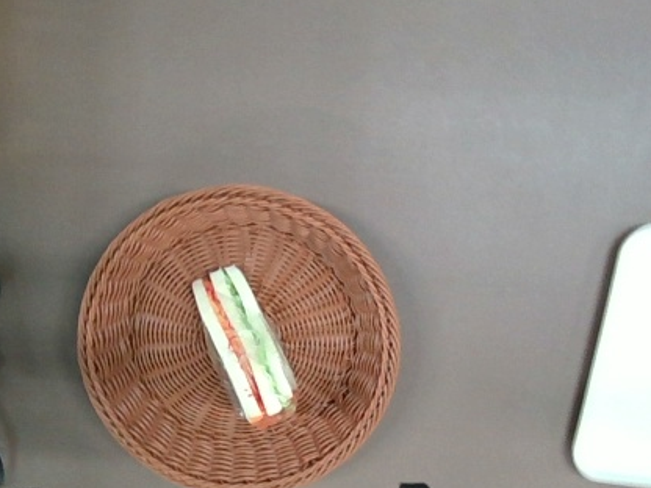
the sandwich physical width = 5.1 cm
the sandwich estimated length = 14.7 cm
